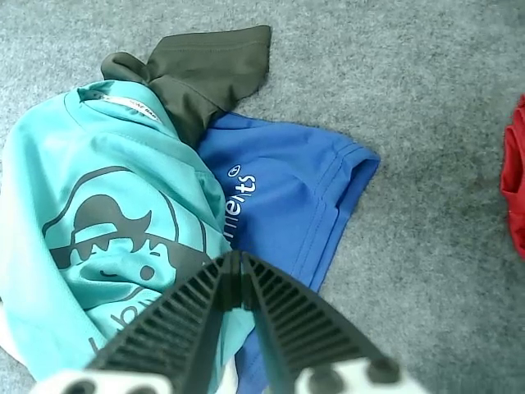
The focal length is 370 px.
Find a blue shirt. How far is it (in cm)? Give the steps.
Position in the image: (286, 198)
Endpoints: (198, 150), (347, 221)
Size in the image = √((347 − 198)² + (221 − 150)²) = 165 px
Real size ≈ 13.6 cm
Distance from the camera = focal length × real size ÷ size in the image = 370 × 13.6 ÷ 165 = 30.5 cm
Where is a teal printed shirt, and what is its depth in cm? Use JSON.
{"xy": [98, 213], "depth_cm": 26.2}
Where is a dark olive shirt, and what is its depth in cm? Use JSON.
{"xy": [210, 65], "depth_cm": 32.7}
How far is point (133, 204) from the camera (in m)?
0.255
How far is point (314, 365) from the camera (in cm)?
7.9
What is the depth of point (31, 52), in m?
0.391
